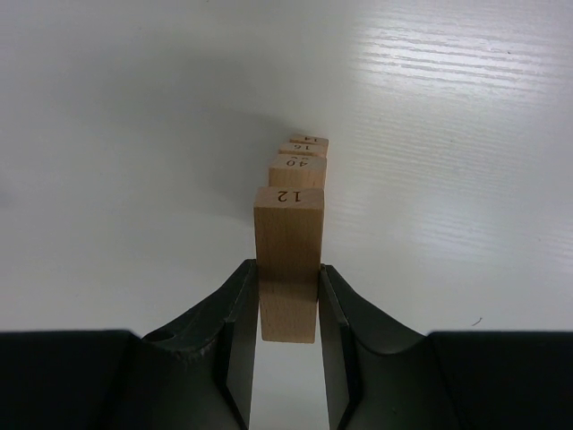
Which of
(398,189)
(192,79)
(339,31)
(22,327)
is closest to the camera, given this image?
(339,31)

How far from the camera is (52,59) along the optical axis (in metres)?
0.224

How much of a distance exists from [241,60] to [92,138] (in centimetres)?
12.2

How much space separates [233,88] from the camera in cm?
22.1

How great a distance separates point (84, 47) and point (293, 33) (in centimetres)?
13.2

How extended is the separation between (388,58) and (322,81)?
1.57 inches

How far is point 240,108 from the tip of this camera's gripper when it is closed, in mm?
125

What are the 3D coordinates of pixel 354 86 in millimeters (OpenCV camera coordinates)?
(37, -81, 214)

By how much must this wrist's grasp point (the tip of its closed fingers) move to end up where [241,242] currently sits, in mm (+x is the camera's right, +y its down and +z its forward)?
(-37, -4, 126)

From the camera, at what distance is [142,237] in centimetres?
28.3

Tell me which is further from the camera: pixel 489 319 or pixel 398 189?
pixel 489 319

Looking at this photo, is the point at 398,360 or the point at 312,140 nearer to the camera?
the point at 398,360

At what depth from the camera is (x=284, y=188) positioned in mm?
134

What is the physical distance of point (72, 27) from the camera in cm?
21.4

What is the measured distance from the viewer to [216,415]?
6.7cm

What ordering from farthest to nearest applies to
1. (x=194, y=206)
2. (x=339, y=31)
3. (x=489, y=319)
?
(x=489, y=319)
(x=194, y=206)
(x=339, y=31)

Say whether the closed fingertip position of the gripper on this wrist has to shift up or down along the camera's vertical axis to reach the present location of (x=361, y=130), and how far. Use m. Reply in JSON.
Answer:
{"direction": "up", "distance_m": 0.079}

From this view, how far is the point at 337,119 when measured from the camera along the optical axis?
0.224m

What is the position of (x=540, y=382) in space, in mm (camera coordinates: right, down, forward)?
(22, 15, 31)

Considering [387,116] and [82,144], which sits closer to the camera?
[387,116]

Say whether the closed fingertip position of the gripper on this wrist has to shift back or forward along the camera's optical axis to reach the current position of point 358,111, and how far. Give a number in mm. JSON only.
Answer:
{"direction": "forward", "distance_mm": 71}

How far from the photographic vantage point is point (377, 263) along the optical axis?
0.272 metres

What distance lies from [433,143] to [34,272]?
348mm

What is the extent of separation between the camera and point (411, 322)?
11.61 inches

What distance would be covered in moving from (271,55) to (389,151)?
9.5cm

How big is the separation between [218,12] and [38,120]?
0.150 meters

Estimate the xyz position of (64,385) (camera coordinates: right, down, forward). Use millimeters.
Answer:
(-20, 15, 31)
